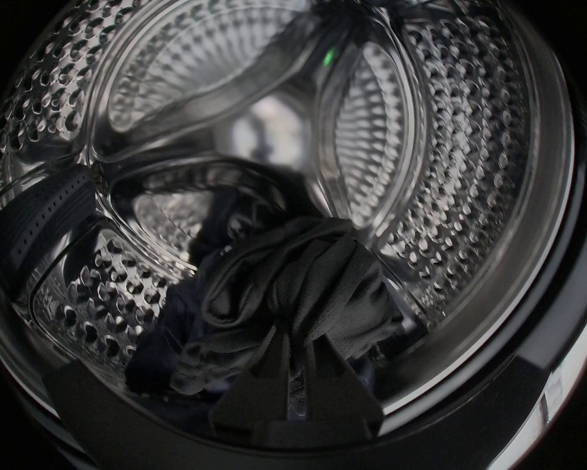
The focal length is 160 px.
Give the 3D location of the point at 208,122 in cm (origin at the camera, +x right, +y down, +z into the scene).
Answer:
(-8.3, -11.0, 12.5)

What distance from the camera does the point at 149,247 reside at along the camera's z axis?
0.617 feet

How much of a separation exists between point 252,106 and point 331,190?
0.136 m

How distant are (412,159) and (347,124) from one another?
5.13 inches

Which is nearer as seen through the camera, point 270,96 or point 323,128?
point 270,96

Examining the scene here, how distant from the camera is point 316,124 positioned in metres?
0.146

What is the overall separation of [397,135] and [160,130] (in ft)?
1.040

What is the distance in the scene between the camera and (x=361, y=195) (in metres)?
0.237

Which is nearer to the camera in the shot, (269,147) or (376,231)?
(269,147)

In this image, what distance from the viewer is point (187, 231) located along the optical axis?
209 millimetres

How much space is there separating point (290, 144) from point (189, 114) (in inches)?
4.38

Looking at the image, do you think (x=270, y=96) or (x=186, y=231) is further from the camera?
(x=186, y=231)

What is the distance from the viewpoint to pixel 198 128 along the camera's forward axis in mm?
126

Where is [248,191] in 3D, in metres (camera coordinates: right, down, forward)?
(-0.055, -0.053, 0.189)

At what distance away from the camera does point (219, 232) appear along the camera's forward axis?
23.1cm

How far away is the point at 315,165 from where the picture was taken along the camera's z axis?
175mm

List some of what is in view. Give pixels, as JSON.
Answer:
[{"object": "dark blue garment", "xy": [161, 349]}, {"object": "bunched dark grey garment", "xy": [306, 288]}]

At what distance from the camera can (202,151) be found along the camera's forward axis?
143mm
